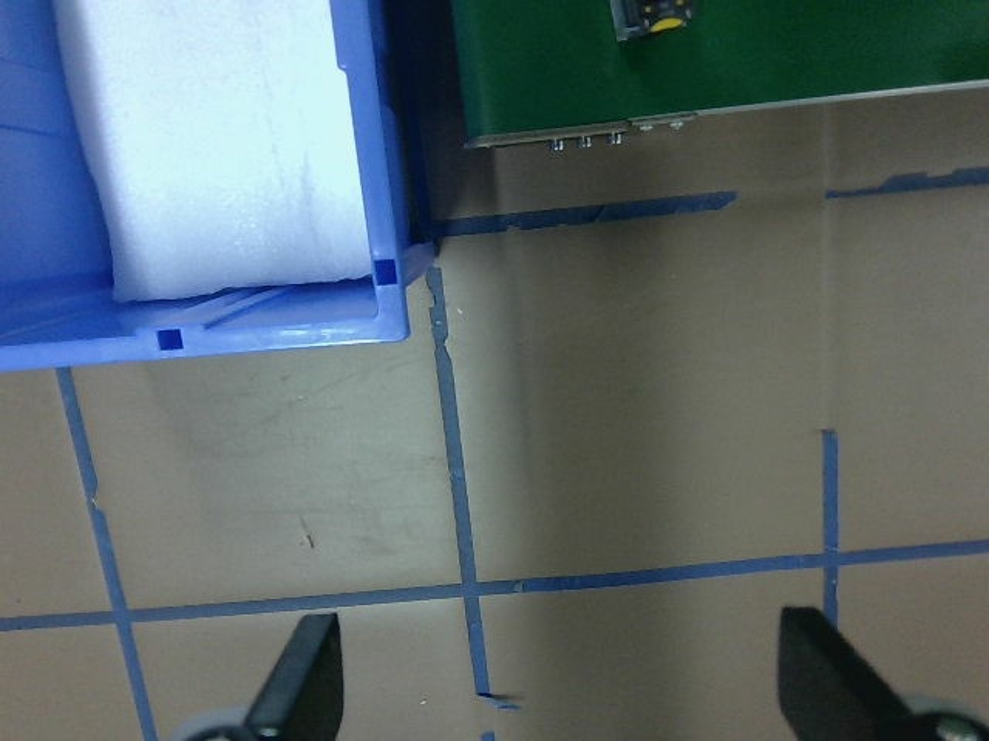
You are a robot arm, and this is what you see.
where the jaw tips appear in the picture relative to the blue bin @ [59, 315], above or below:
Below.
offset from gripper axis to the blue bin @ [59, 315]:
23.9 cm to the left; 6.3 cm up.
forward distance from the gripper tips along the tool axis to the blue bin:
21.3 cm.
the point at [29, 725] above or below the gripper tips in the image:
Below.
